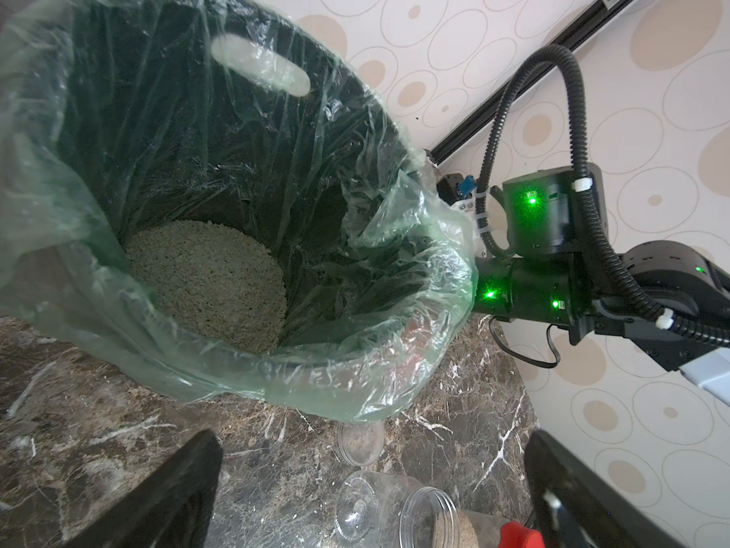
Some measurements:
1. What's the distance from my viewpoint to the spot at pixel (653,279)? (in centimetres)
20.4 centimetres.
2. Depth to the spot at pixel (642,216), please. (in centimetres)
53.9 centimetres.
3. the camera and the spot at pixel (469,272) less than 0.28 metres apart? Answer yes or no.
Yes.
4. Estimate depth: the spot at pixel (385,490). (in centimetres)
39.0 centimetres.
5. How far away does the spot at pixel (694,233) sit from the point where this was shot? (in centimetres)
49.2 centimetres.
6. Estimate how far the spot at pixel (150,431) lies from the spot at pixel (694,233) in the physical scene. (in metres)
0.793 metres.
